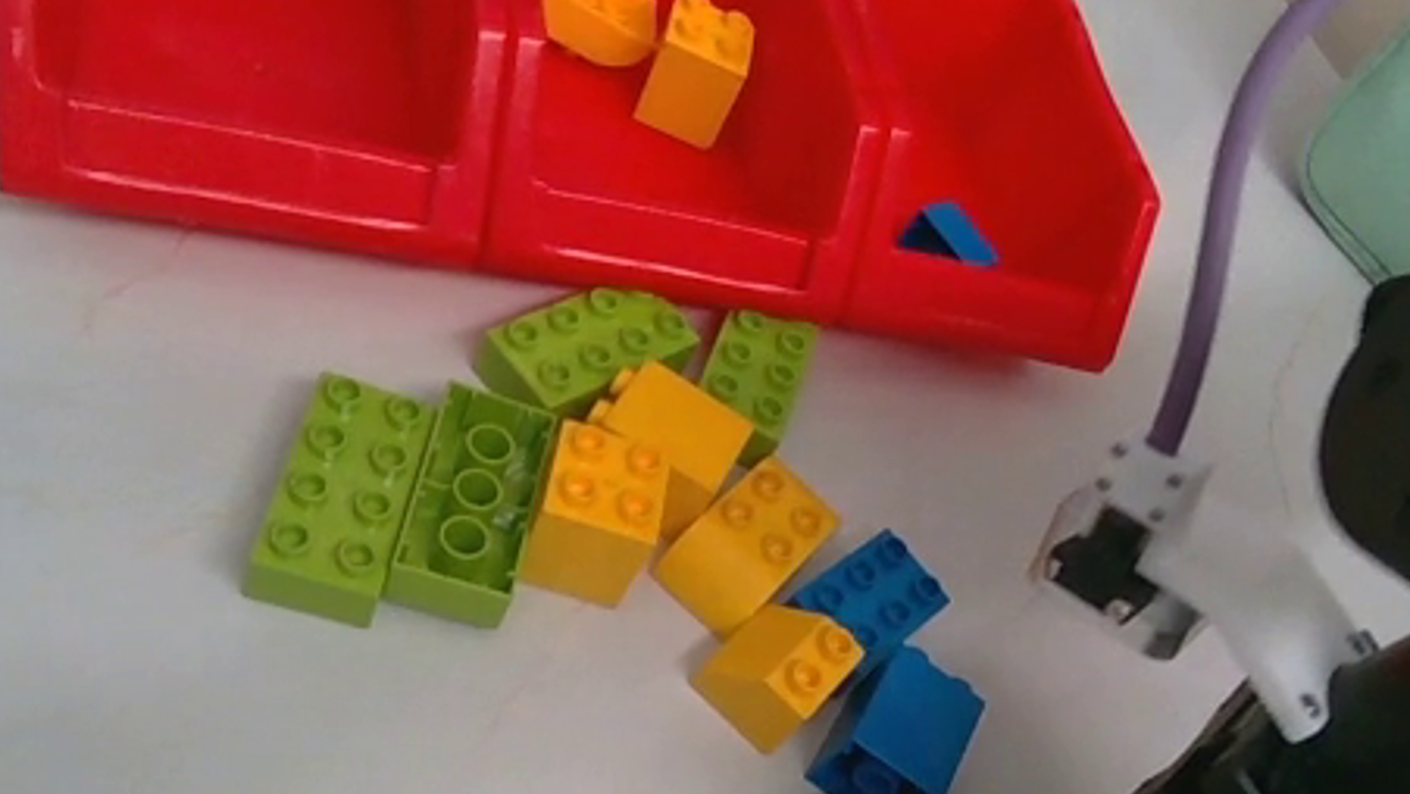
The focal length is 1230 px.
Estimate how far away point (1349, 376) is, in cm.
20.6
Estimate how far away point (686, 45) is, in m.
0.435
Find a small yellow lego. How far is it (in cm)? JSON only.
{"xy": [698, 76], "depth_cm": 44.4}
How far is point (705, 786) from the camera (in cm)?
34.4
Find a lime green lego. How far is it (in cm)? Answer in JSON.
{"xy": [336, 517], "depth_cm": 31.0}
